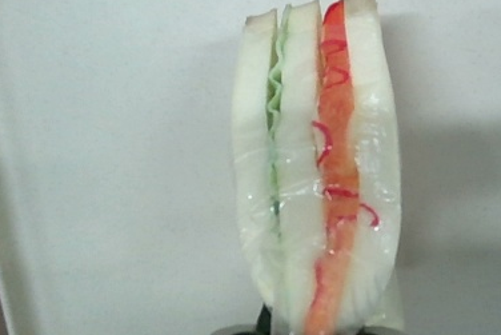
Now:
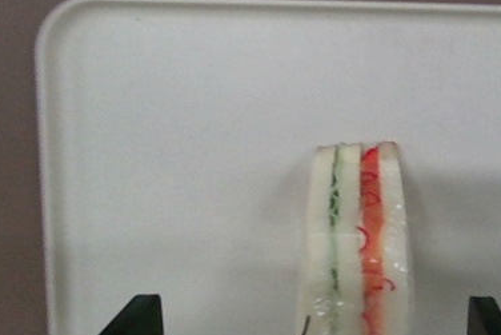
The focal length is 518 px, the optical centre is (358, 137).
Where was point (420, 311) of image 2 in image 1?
[474, 297]
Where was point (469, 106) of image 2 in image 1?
out of view
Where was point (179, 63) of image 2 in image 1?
[121, 16]
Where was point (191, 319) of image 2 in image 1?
[189, 334]
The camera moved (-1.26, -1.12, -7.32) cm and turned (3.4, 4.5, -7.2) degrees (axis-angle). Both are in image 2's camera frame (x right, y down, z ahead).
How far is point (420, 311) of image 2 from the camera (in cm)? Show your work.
Same point in image 1: (474, 297)
Lens distortion: small
Corrected for the turn = (474, 297) rotated by (-3.4, -4.5, 7.2) degrees = (411, 340)
Disparity in y = 340 - 311 = 29 px
Pixels from centre = 340 - 137 = 203 px
Depth = (focal length * move down - pixels from centre * move ahead) / disparity = (518 * (-1.12) - 203 * (-7.32)) / 29 = (-580.16 - (-1485.96)) / 29 = 905.8 / 29 = 31.2 cm
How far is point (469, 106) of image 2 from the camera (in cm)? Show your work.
Same point in image 1: out of view, so can't triangulate
Depth ~ 29.7 cm
